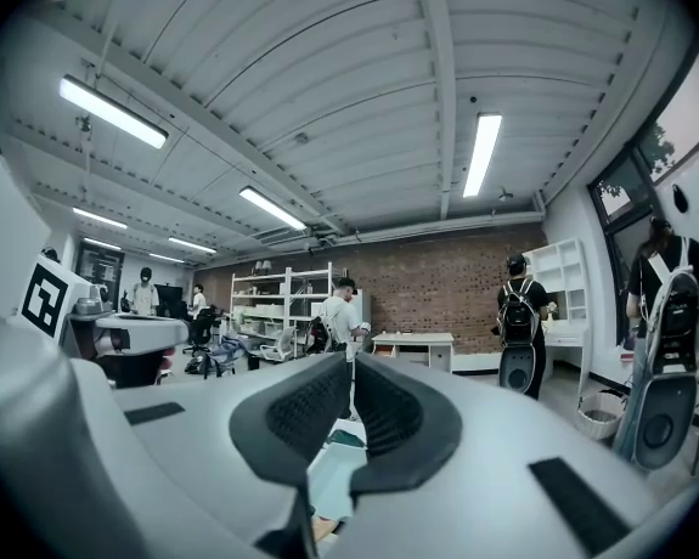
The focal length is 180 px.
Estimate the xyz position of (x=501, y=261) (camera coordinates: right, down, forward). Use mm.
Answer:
(2741, -278, 2750)

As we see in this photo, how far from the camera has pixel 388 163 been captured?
2003 millimetres

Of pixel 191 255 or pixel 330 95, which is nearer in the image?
pixel 330 95

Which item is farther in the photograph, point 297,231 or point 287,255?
point 287,255

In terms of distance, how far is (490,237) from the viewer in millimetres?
2860

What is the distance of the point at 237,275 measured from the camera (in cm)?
517.8

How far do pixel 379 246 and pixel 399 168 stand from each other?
1785mm

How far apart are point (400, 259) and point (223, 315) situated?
17.854 feet

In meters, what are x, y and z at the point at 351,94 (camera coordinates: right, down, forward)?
(0.014, -1.572, 1.136)

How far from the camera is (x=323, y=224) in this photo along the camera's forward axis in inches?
143.64

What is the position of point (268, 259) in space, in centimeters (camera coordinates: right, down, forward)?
(-227.3, -54.0, 488.2)

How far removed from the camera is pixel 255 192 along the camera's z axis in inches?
77.65

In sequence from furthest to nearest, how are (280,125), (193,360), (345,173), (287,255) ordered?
(287,255) → (193,360) → (345,173) → (280,125)

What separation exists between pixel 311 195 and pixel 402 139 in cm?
160.7

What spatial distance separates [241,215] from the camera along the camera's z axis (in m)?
3.231

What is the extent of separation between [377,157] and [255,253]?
427.1cm

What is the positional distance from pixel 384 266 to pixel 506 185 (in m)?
2.581

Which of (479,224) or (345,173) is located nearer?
(345,173)

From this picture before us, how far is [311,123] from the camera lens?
1435 millimetres

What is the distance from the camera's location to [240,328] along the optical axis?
13.908 ft

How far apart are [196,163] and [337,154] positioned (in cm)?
188.3

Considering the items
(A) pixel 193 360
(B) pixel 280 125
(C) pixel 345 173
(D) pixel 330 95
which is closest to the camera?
(D) pixel 330 95

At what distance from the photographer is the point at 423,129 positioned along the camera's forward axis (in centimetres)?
145.8
